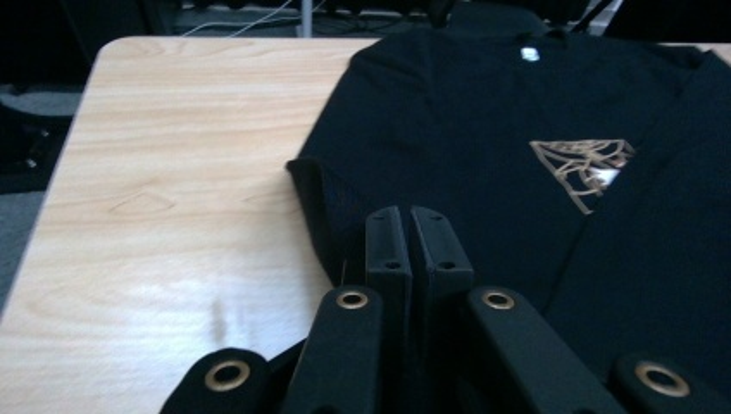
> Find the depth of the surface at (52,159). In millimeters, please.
1030
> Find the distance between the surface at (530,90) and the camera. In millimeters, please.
338
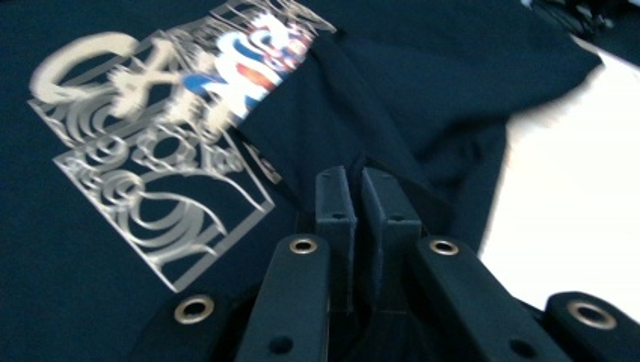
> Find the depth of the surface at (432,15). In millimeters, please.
317
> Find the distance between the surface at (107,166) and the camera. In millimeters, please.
205
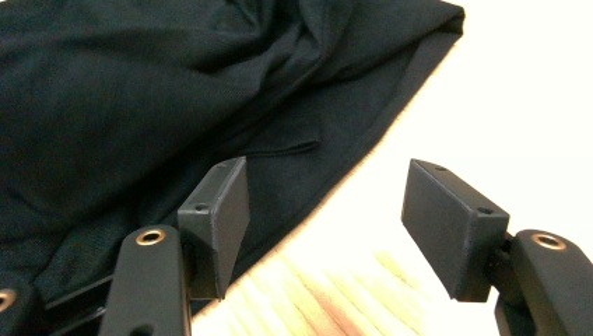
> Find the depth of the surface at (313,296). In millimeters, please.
110
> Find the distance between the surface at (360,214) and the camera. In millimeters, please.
127
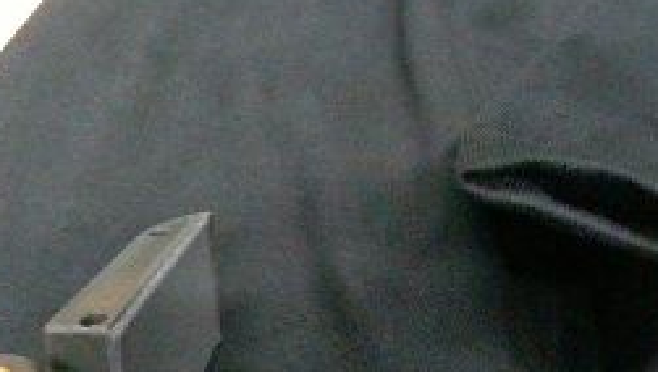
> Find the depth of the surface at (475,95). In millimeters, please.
118
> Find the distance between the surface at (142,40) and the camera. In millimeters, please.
143
